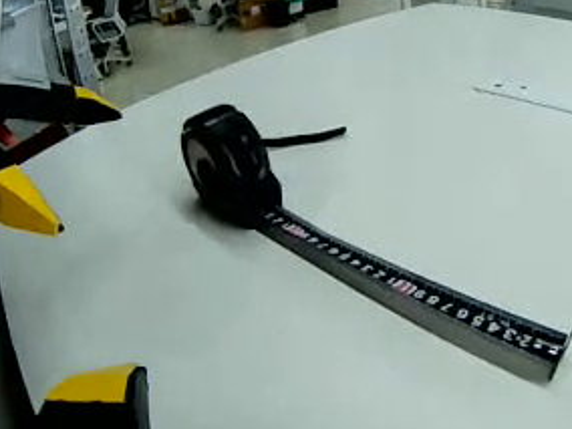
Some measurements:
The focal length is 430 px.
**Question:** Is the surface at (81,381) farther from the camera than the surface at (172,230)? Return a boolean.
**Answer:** false

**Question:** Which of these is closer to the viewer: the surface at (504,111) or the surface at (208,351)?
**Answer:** surface at (208,351)

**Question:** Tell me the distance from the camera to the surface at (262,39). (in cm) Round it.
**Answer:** 413

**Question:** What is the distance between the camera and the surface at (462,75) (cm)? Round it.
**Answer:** 54

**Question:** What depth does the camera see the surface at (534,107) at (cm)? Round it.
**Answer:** 43

